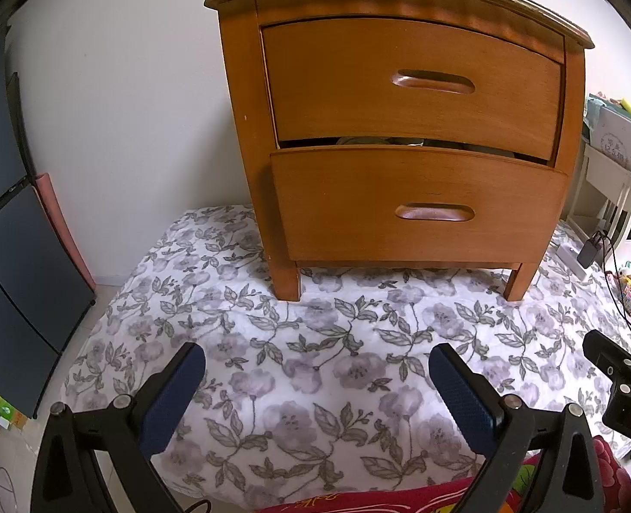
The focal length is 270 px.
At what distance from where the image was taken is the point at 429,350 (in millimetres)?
353

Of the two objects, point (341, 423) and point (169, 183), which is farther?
point (169, 183)

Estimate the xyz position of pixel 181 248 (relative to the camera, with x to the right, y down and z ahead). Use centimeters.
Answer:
(-35.2, -2.3, 63.3)

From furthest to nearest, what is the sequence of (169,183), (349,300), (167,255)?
(169,183)
(167,255)
(349,300)

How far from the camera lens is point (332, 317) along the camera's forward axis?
0.420 meters

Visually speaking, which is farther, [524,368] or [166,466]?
[524,368]

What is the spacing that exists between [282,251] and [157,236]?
0.821 metres

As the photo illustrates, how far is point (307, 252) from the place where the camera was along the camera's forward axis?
35.0 cm

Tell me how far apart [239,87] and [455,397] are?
0.336m

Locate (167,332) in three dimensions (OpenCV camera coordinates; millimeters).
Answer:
(-276, 139, 423)

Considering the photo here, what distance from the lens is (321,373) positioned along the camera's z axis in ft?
1.141

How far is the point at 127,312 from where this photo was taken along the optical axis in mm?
468

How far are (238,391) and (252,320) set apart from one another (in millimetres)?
129

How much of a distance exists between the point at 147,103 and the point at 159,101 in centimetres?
5.0

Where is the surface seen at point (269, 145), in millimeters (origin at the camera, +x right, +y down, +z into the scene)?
(-56, -135, 300)

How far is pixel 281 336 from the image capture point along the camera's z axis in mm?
402

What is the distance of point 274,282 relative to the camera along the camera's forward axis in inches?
17.42

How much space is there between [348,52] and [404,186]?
0.543 ft

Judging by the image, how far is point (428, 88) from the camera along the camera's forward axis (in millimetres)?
236

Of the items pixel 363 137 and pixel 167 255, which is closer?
pixel 363 137

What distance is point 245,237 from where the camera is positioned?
25.12 inches

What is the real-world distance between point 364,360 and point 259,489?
233mm

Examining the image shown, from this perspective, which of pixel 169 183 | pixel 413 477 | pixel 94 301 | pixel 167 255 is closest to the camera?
pixel 413 477
